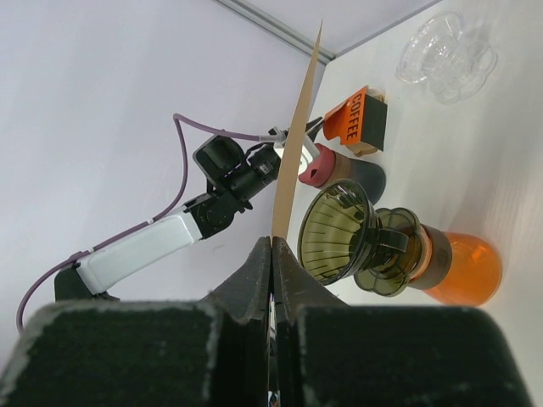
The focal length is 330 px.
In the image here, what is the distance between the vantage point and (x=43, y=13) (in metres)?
0.699

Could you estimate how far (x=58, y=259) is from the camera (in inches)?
29.94

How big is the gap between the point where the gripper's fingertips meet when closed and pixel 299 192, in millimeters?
691

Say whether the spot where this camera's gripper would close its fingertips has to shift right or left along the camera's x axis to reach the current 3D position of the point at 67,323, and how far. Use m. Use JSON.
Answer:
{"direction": "left", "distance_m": 0.019}

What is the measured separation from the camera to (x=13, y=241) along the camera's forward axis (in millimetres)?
723

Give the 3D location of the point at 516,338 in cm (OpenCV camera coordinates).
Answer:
(24.4, 13.5, 33.2)

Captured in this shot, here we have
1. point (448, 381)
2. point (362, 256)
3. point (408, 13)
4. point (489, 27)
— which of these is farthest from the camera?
point (408, 13)

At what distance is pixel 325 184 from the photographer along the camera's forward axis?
1.794 ft

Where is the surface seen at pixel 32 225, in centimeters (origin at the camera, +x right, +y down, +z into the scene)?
(-54.1, 4.5, 73.3)

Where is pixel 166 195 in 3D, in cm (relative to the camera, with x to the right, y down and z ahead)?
(-27.4, -2.6, 83.7)

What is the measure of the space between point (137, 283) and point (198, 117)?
0.447 m

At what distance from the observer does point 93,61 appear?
74.3cm

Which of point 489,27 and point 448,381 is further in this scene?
point 489,27

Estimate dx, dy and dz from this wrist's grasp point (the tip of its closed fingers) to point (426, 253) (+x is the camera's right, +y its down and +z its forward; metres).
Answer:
(0.146, 0.029, 0.167)

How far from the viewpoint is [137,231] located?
50.9 centimetres

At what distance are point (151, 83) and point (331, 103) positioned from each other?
0.443 m

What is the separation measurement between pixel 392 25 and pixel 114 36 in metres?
0.625

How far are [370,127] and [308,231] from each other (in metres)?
0.324

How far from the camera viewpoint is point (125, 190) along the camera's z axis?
79.9cm

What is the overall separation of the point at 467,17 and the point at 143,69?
672 millimetres

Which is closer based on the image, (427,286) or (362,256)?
(362,256)

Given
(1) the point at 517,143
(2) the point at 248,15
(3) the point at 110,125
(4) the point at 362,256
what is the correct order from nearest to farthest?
(4) the point at 362,256 < (1) the point at 517,143 < (3) the point at 110,125 < (2) the point at 248,15

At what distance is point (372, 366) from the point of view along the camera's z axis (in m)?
0.030

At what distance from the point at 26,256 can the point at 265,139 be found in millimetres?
621

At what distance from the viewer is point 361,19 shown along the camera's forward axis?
747mm

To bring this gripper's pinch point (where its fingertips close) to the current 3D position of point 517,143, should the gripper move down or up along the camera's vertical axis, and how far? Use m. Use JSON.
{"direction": "up", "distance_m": 0.091}
